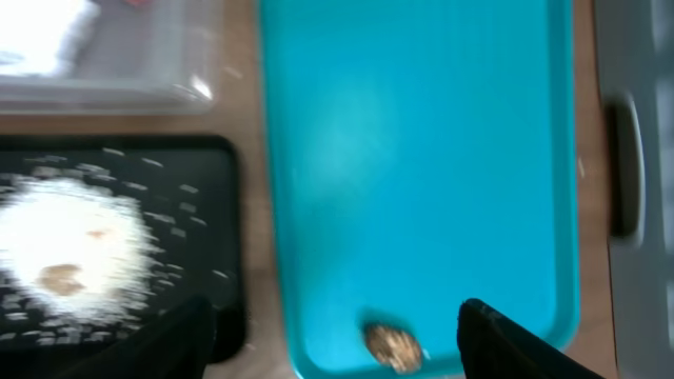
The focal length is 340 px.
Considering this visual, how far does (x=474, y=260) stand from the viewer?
351 millimetres

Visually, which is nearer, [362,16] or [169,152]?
[169,152]

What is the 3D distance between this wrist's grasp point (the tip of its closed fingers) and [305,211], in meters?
0.227

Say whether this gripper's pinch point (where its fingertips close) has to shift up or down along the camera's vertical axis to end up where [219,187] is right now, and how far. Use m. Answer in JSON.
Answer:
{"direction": "up", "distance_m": 0.036}

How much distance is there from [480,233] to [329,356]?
196 mm

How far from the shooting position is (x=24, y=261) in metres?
0.281

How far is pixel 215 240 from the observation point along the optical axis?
307 mm

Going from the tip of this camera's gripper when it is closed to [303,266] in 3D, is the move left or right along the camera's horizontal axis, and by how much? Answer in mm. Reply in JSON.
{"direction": "left", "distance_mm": 31}

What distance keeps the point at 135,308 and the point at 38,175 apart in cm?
13.7

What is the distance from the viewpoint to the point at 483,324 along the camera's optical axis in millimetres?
82

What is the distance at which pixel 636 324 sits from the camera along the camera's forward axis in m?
0.356

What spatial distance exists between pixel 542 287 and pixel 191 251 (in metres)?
0.362

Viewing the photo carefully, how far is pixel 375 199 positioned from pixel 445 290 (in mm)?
120

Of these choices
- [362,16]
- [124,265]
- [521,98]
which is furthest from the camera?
[521,98]

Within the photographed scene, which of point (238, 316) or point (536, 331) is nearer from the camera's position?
point (238, 316)

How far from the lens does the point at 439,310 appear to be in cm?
34.8

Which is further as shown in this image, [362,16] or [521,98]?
[521,98]

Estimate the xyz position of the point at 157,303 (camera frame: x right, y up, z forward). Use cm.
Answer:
(-16.0, -10.0, 30.1)

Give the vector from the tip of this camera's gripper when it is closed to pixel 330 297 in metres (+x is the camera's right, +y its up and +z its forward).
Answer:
(-0.007, -0.069, 0.233)

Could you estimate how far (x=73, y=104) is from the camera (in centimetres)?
28.0

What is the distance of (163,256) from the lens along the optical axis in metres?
0.300

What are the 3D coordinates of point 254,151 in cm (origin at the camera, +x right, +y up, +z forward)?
(-7.6, 3.6, 31.2)

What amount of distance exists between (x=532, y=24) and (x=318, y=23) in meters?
0.221

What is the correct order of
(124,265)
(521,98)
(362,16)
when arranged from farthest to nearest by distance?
1. (521,98)
2. (362,16)
3. (124,265)

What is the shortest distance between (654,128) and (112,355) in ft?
1.458

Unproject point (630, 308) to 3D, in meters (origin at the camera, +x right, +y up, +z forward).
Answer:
(0.311, -0.126, 0.361)

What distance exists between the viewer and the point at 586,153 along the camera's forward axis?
369 mm
